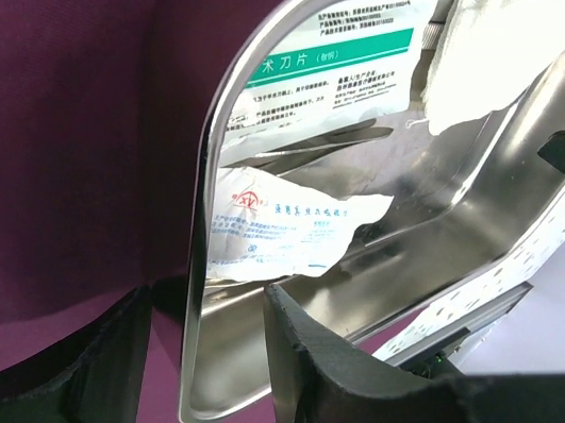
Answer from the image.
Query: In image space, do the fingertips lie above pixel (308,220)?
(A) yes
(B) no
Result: (B)
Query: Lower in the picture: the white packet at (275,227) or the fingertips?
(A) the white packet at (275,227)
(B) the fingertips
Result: (B)
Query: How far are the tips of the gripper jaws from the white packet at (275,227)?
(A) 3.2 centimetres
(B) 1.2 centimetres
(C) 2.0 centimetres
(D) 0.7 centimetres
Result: (A)
